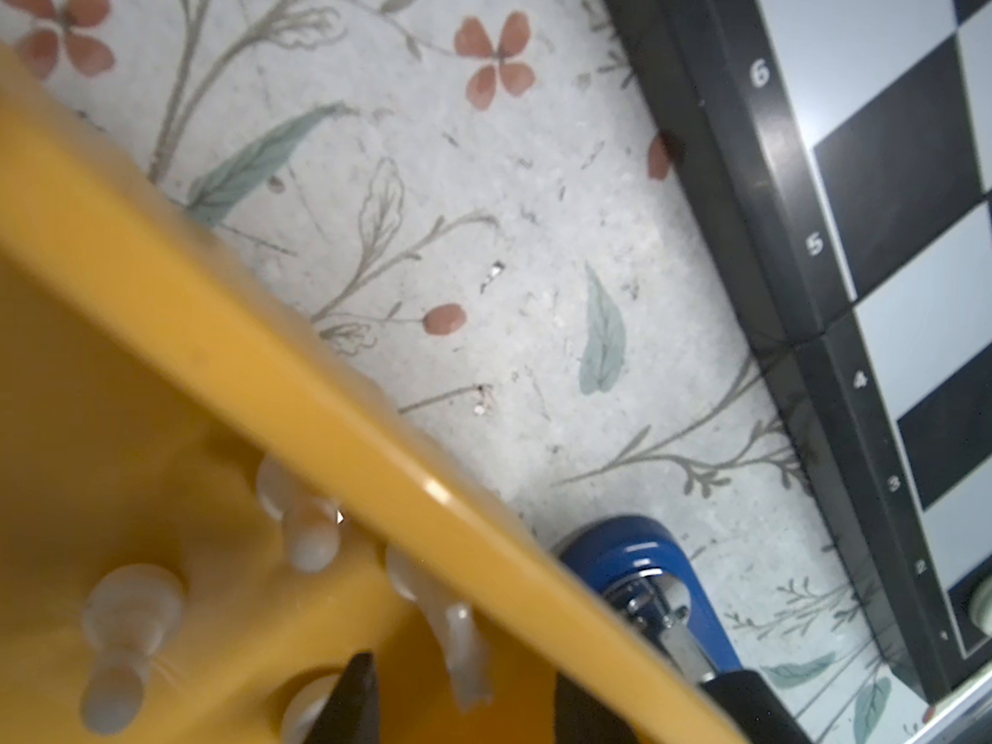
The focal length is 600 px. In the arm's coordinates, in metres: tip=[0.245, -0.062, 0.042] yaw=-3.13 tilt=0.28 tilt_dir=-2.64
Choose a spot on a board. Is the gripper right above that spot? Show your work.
Board: pixel (973, 49)
Going straight down, the gripper lands at: (458, 684)
Gap right in the picture ≈ 0.097 m
Gap up in the picture ≈ 0.091 m
Picture right, in the arm's axes = (cos(yaw), sin(yaw)) = (cos(-3.13), sin(-3.13)) = (-1.000, -0.012)
Picture up, in the arm's axes = (-sin(yaw), cos(yaw)) = (0.012, -1.000)
Move = gap right × picture right + gap up × picture up = 0.097 × (-1.000, -0.012) + 0.091 × (0.012, -1.000) = (-0.096, -0.092) m
Target = tip + move = (0.245, -0.062) + (-0.096, -0.092) = (0.149, -0.154) m
Distance to move = √((-0.096)² + (-0.092)²) = 0.133 m
Lined up (within 0.02 m)? 0.133 ≥ 0.02, so no
